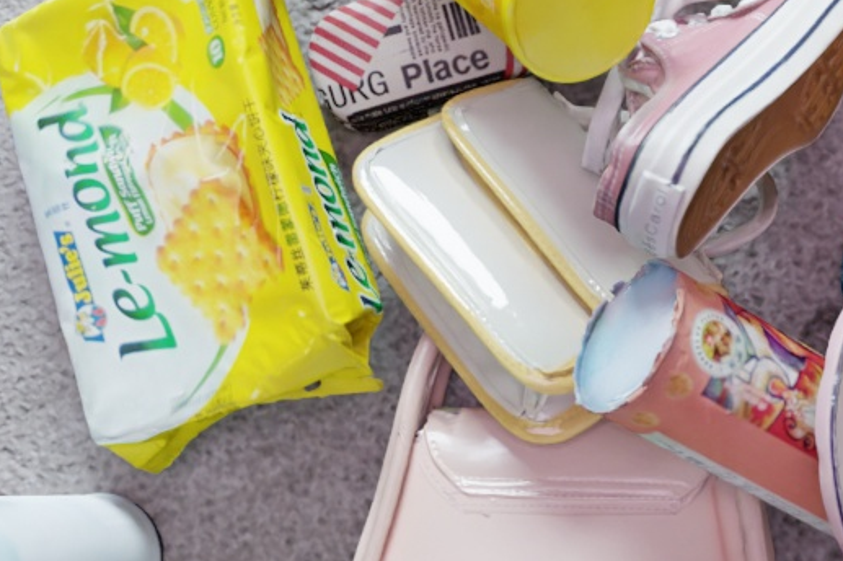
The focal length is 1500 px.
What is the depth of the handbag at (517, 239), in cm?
70.6
